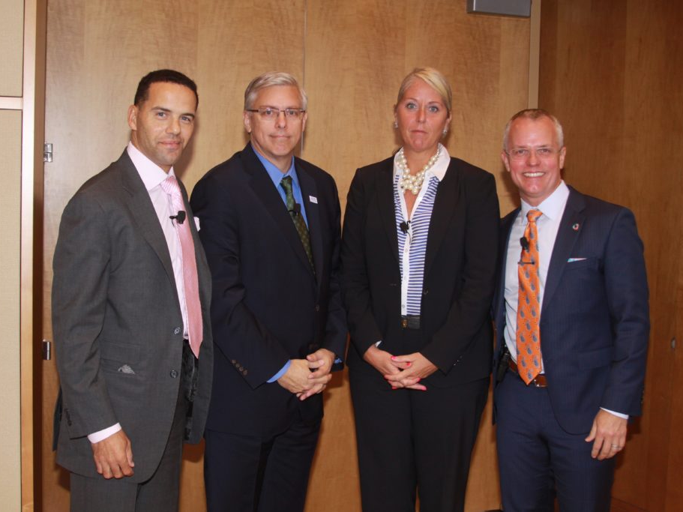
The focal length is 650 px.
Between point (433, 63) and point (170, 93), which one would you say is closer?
point (170, 93)

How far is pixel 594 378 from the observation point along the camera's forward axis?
7.93 ft

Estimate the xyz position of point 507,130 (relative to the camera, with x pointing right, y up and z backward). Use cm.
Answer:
(68, 51, -270)

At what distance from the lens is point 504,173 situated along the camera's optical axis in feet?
13.4

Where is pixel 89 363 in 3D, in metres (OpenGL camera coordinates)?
(-0.78, -0.33, -2.00)

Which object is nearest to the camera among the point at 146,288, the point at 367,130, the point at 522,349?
the point at 146,288

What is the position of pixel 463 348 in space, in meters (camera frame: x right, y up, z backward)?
(0.48, -0.36, -2.57)

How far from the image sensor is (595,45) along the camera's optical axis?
12.1 ft

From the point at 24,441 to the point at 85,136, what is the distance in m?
1.58

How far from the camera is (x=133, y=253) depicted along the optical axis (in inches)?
81.8

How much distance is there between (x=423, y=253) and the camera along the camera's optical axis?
2.64 metres

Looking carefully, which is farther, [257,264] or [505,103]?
[505,103]

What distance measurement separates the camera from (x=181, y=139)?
7.53ft

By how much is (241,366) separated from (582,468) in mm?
1301

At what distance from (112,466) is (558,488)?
63.9 inches

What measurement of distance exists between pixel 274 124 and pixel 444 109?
73 cm

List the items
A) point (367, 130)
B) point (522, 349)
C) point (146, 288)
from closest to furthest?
1. point (146, 288)
2. point (522, 349)
3. point (367, 130)

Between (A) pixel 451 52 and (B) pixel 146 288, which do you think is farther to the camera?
(A) pixel 451 52

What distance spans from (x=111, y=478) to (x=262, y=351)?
2.15 feet

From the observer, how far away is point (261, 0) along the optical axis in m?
3.59

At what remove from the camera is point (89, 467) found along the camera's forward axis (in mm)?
2077

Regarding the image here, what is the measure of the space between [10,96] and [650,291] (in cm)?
318

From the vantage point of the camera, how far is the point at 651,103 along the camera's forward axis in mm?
3410
